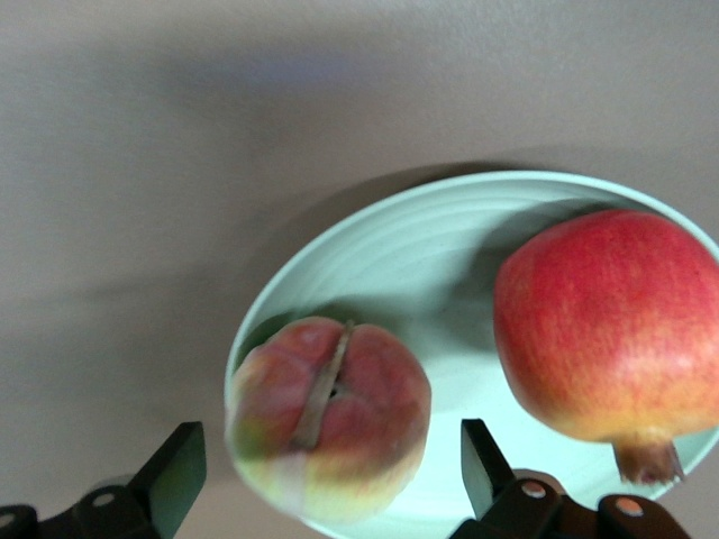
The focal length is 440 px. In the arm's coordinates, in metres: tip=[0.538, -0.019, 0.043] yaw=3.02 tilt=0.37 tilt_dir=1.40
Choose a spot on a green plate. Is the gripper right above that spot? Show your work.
Green plate: at (404, 258)
Where the gripper would land: (333, 429)
Offset right in the image ≈ 0.029 m
Offset up in the image ≈ 0.049 m
Image right, in the arm's axes = (cos(yaw), sin(yaw)) = (cos(3.02), sin(3.02)) = (-0.993, 0.121)
Image up, in the arm's axes = (-sin(yaw), cos(yaw)) = (-0.121, -0.993)
Move = offset right × image right + offset up × image up = 0.029 × (-0.993, 0.121) + 0.049 × (-0.121, -0.993) = (-0.035, -0.045) m
Target = tip + move = (0.538, -0.019) + (-0.035, -0.045) = (0.503, -0.064) m
Length of the move = √((-0.035)² + (-0.045)²) = 0.057 m
Lined up (within 0.02 m)? 0.057 ≥ 0.02, so no
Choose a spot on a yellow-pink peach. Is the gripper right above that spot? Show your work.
Yellow-pink peach: at (328, 417)
Where the gripper would land: (333, 429)
Offset right in the image ≈ 0.000 m
Offset up in the image ≈ 0.019 m
Image right, in the arm's axes = (cos(yaw), sin(yaw)) = (cos(3.02), sin(3.02)) = (-0.993, 0.121)
Image up, in the arm's axes = (-sin(yaw), cos(yaw)) = (-0.121, -0.993)
Move = offset right × image right + offset up × image up = 0.000 × (-0.993, 0.121) + 0.019 × (-0.121, -0.993) = (-0.002, -0.019) m
Target = tip + move = (0.538, -0.019) + (-0.002, -0.019) = (0.536, -0.038) m
Length of the move = √((-0.002)² + (-0.019)²) = 0.019 m
Lined up (within 0.02 m)? 0.019 < 0.02, so yes
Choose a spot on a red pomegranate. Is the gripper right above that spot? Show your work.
Red pomegranate: at (612, 326)
Where the gripper would land: (333, 429)
Offset right in the image ≈ 0.086 m
Offset up in the image ≈ 0.054 m
Image right, in the arm's axes = (cos(yaw), sin(yaw)) = (cos(3.02), sin(3.02)) = (-0.993, 0.121)
Image up, in the arm's axes = (-sin(yaw), cos(yaw)) = (-0.121, -0.993)
Move = offset right × image right + offset up × image up = 0.086 × (-0.993, 0.121) + 0.054 × (-0.121, -0.993) = (-0.092, -0.043) m
Target = tip + move = (0.538, -0.019) + (-0.092, -0.043) = (0.446, -0.062) m
Length of the move = √((-0.092)² + (-0.043)²) = 0.102 m
Lined up (within 0.02 m)? 0.102 ≥ 0.02, so no
